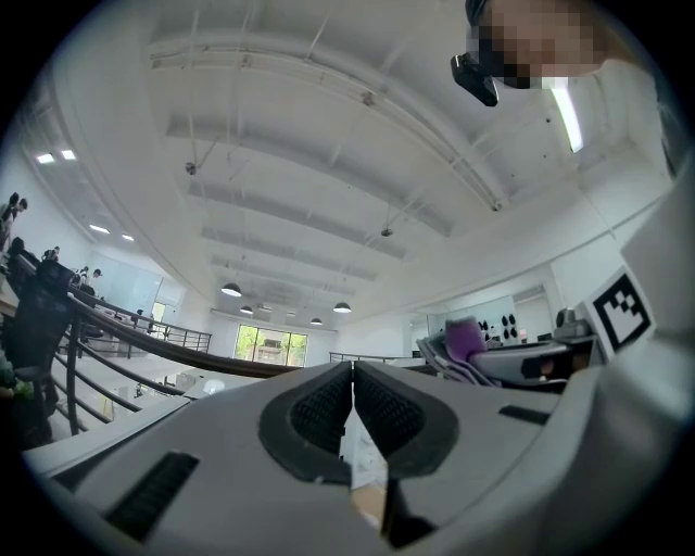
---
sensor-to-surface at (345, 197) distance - 2.93 metres
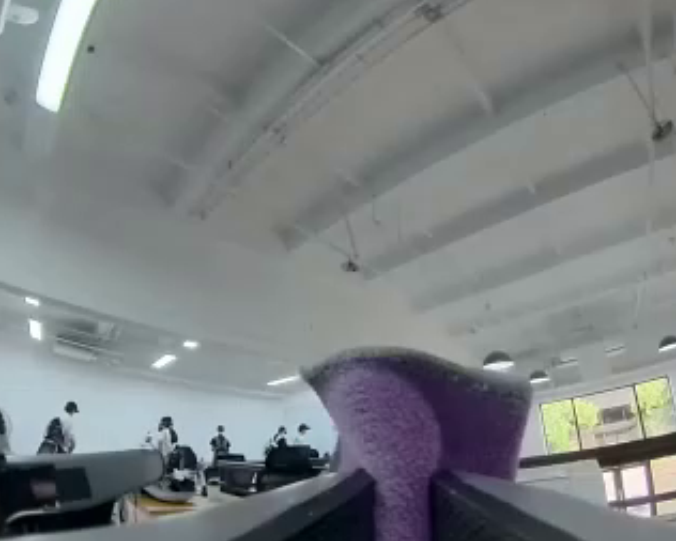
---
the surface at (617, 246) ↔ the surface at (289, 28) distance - 4.99 metres
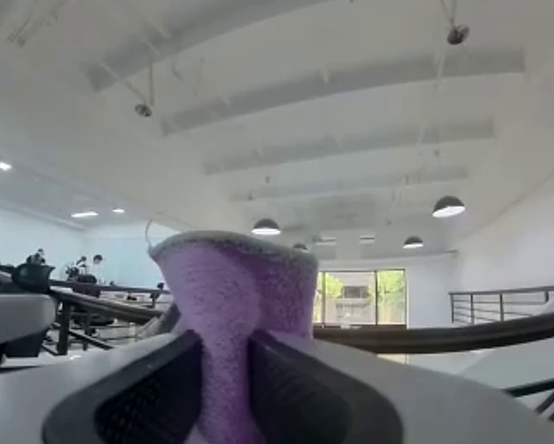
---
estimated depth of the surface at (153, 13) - 2.01 metres
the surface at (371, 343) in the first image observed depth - 5.17 metres
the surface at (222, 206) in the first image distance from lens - 3.05 metres
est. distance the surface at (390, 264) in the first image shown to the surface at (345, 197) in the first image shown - 2.66 metres
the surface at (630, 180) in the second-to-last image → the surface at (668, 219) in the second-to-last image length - 1.35 metres
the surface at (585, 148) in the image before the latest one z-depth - 2.77 metres
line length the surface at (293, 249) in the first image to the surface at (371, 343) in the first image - 3.89 metres
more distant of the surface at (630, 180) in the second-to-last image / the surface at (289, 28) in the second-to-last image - the surface at (630, 180) in the second-to-last image
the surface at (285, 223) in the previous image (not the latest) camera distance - 4.11 metres
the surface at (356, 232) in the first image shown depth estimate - 3.90 metres
